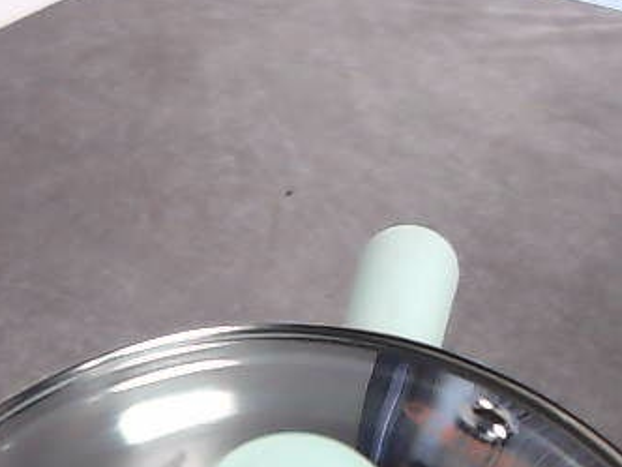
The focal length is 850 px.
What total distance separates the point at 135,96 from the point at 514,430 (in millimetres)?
453

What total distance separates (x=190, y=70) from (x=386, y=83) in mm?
138

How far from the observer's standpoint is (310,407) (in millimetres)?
186

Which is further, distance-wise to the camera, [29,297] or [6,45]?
[6,45]

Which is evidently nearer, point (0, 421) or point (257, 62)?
point (0, 421)

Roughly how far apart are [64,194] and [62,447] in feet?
1.107

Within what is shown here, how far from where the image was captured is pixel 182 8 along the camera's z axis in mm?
685

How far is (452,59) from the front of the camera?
63.8 centimetres

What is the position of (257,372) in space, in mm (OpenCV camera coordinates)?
(-12, 31, 187)

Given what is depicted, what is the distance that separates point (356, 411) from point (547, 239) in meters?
0.313

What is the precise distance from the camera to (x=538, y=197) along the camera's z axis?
504mm

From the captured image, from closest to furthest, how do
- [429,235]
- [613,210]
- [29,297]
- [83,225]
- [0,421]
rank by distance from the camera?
[0,421] < [429,235] < [29,297] < [83,225] < [613,210]

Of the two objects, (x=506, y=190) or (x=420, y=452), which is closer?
(x=420, y=452)

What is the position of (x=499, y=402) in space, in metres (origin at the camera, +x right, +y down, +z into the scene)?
(0.038, 0.034, 0.170)

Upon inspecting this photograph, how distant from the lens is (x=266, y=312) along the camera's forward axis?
41.3 centimetres

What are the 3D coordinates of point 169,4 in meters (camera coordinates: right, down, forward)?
(-0.113, -0.181, 0.690)

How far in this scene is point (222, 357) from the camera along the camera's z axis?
0.604 feet

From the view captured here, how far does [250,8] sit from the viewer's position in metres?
0.691

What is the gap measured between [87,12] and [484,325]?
1.383 ft

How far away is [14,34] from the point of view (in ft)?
2.079

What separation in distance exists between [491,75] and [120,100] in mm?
261

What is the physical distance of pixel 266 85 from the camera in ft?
1.947

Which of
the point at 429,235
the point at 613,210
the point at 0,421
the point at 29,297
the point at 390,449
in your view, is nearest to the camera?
the point at 0,421
